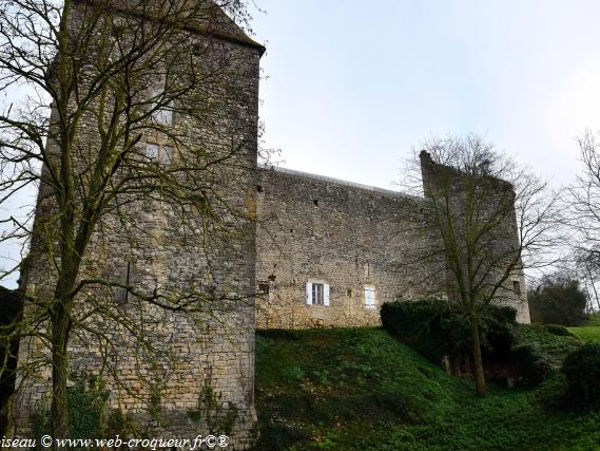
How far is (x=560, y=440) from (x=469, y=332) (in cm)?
604

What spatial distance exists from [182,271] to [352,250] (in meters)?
11.5

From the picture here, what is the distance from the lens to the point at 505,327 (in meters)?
16.4

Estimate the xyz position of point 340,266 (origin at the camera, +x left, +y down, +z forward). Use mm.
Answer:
(-1561, 1603, 20449)

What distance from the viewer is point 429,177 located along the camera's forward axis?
17.4 meters

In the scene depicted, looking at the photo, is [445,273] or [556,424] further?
[445,273]

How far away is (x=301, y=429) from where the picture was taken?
10.5 metres

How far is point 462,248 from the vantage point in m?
15.7

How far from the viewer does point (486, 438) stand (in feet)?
36.4

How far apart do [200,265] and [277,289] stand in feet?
27.8

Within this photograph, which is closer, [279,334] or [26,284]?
[26,284]

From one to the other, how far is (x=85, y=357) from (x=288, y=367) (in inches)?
211

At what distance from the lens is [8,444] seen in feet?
27.1

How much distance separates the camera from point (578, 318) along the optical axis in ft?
96.1

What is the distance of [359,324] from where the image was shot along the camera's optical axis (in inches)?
797

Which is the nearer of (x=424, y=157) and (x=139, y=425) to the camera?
(x=139, y=425)

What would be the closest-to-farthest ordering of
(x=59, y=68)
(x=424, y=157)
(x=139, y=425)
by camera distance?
(x=59, y=68), (x=139, y=425), (x=424, y=157)

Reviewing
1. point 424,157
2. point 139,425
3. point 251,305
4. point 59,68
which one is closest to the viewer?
point 59,68

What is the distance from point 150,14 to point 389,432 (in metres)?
9.51

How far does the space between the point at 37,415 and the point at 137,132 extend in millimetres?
5415

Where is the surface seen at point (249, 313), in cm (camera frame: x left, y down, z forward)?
(104, 179, 1074)

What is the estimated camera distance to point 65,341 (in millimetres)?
6316

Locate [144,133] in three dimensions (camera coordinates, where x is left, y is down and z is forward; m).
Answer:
(3.17, -1.88, 10.72)
